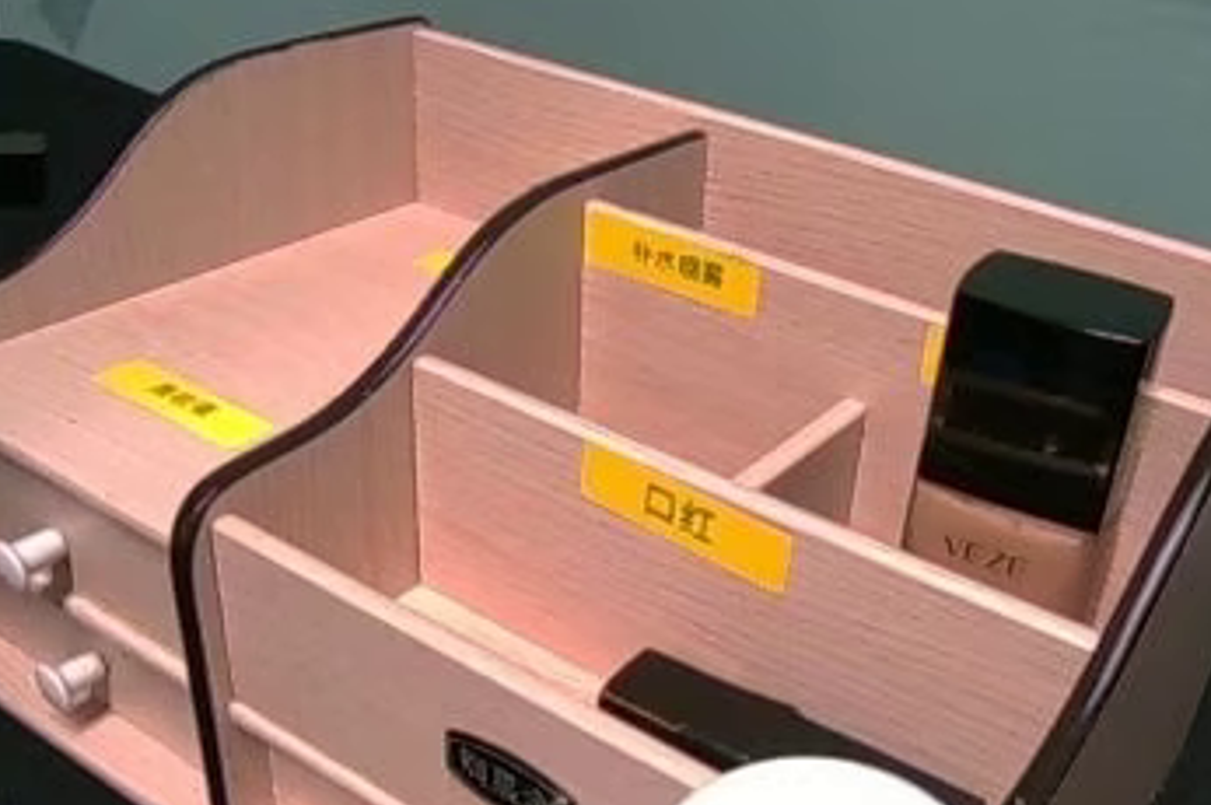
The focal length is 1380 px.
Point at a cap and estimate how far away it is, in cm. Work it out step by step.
Pixel: (1051, 344)
Edge pixels: (999, 501), (1074, 271)
Apparent span = √((1074 − 999)² + (501 − 271)²) = 242 px
Real span ≈ 4.5 cm
Distance = focal length × real span / apparent span = 1380 × 4.5 / 242 = 25.7 cm
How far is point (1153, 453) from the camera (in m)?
0.273
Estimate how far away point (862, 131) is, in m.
0.517
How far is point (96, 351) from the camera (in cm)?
33.6
